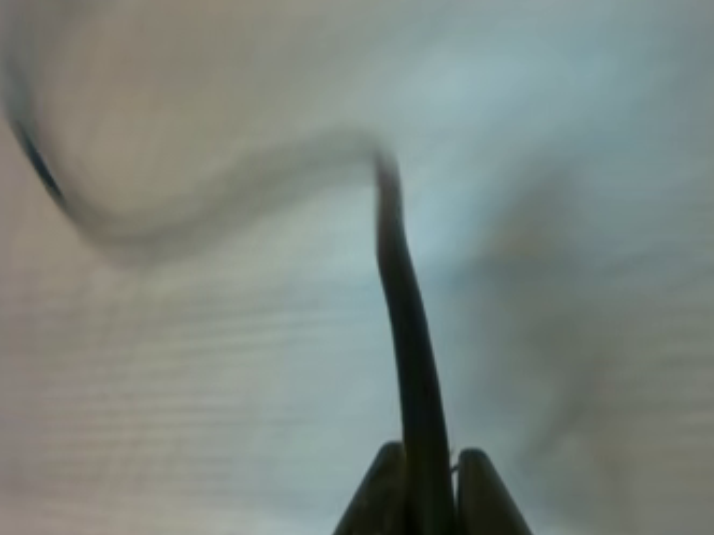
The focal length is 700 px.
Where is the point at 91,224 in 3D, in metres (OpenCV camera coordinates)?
(-0.114, -0.019, 0.321)

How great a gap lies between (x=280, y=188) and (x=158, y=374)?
0.100m

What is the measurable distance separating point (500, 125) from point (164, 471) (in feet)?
0.695

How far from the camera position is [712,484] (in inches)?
10.84

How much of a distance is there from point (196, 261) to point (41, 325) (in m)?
0.079

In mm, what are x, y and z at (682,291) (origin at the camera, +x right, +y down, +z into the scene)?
(131, 10, 268)

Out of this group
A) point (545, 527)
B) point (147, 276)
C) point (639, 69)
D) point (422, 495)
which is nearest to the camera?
point (422, 495)

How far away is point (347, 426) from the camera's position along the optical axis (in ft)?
1.008

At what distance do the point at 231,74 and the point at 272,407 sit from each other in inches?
5.65

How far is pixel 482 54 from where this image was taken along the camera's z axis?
0.274 metres

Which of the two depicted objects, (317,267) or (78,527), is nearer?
(317,267)

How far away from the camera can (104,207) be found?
1.046ft

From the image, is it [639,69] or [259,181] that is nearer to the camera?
[639,69]

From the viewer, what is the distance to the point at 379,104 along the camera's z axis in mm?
286

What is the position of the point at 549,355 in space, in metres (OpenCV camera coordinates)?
(0.080, 0.037, 0.284)

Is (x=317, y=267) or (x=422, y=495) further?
(x=317, y=267)

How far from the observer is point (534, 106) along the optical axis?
0.892ft

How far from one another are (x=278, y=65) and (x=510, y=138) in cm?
10.1

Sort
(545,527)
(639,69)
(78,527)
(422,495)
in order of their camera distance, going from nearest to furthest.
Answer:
(422,495)
(639,69)
(545,527)
(78,527)

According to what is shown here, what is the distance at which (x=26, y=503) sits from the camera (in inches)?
13.64

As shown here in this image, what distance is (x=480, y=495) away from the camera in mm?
79

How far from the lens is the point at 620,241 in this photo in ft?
0.890

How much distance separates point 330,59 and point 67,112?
119 millimetres
